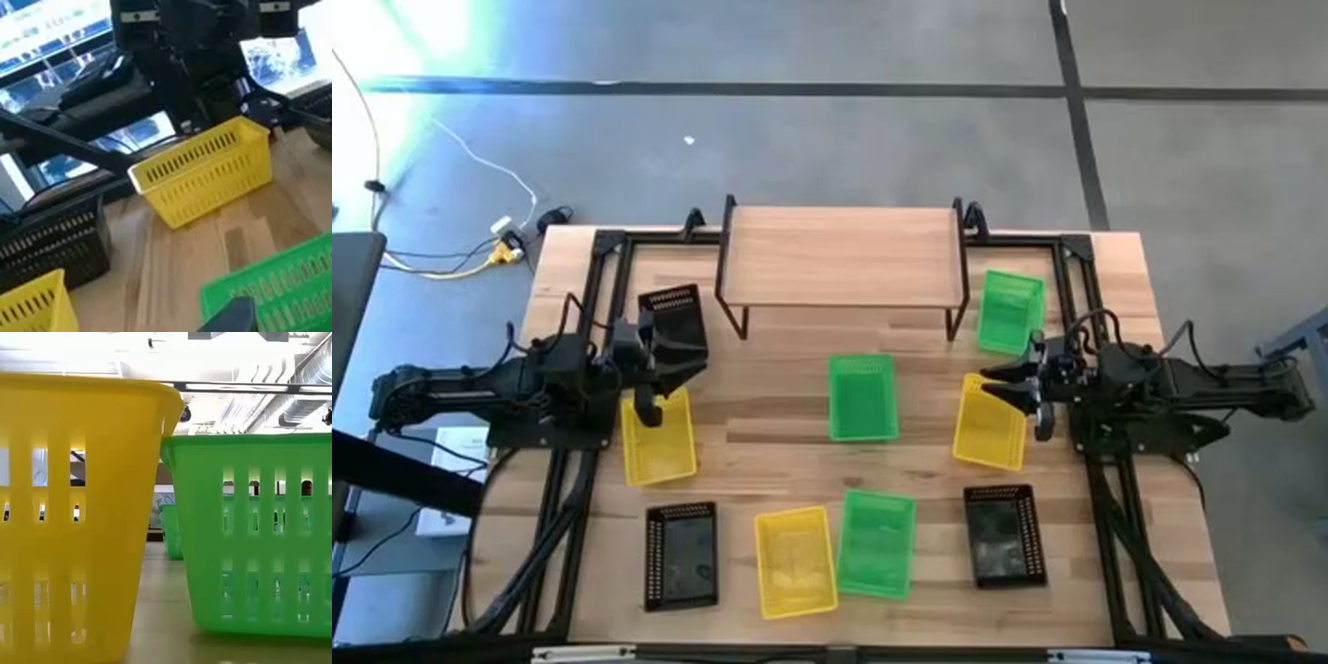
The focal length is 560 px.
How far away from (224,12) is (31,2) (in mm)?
2645

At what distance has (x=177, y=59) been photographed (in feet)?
2.29

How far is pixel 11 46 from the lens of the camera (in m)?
3.09

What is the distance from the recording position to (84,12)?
3.04 meters

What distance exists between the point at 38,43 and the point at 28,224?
243.1cm

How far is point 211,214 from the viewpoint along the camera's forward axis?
0.61m

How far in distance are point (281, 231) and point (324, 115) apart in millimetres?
288

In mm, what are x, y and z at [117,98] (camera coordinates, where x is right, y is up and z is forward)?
(-93, 136, 1202)

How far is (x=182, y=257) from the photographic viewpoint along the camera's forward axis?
54.6 cm

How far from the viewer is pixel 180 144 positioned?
0.63 meters

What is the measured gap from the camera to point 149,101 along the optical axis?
119.0 cm

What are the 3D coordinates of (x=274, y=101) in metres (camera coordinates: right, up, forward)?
(0.155, 0.089, 0.778)

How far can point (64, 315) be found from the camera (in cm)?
44.7

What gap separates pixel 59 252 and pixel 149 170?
12.8cm

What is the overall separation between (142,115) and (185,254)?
26.72 inches

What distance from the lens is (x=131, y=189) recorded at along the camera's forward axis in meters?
0.79

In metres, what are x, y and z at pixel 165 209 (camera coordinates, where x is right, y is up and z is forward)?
(0.002, -0.047, 0.598)

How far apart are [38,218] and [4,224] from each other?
1.99 inches
